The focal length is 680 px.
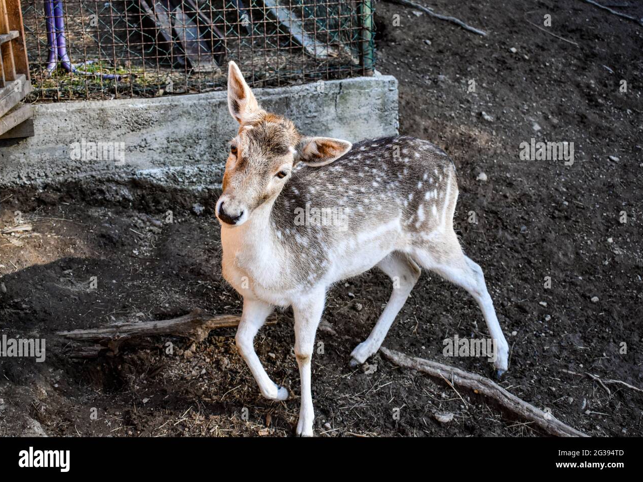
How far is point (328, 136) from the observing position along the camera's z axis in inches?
254

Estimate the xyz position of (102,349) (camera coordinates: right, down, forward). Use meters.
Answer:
(-1.50, 0.74, 4.65)

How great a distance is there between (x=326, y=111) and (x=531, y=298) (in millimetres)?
2509

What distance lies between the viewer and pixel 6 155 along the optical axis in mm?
5968

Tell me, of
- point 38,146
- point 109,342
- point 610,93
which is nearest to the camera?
point 109,342

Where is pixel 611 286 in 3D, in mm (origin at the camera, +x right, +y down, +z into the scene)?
(2451, 386, 5747)

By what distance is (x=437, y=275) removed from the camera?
541 centimetres

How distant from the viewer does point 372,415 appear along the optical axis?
4.52m

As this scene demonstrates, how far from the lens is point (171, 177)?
6.34 metres

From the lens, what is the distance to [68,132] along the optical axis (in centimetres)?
602

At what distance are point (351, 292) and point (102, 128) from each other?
2.67 meters

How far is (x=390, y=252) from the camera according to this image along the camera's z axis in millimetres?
4817

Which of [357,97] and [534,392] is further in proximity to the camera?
[357,97]

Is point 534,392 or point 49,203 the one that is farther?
point 49,203

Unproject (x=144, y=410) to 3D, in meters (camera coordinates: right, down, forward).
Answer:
(-1.14, 1.09, 4.39)

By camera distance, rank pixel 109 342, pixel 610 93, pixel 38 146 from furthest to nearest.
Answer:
1. pixel 610 93
2. pixel 38 146
3. pixel 109 342

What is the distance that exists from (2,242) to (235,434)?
2.70m

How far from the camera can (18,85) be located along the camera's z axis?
18.2 feet

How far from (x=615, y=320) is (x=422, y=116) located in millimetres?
2883

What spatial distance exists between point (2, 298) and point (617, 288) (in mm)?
4875

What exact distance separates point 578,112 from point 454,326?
141 inches

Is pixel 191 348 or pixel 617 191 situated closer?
pixel 191 348

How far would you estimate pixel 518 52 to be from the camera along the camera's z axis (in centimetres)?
831
